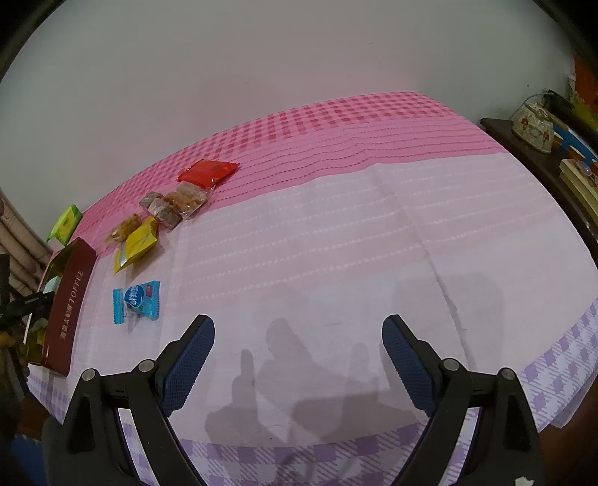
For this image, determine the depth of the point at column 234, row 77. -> Approximately 0.354 m.
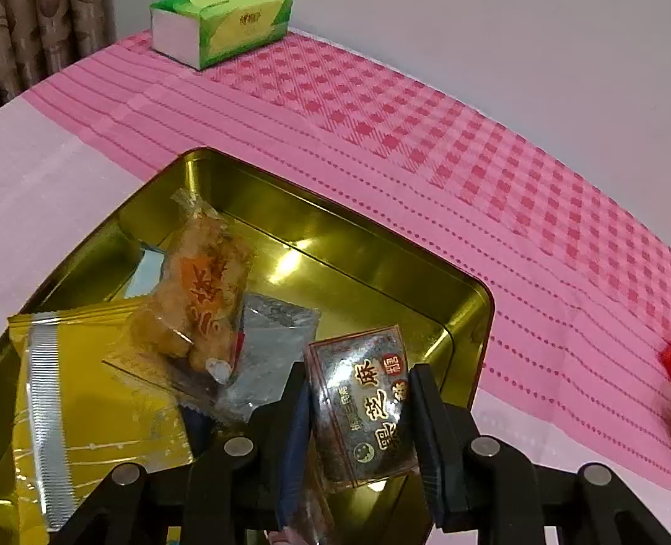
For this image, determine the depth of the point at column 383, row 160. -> Approximately 0.289 m.
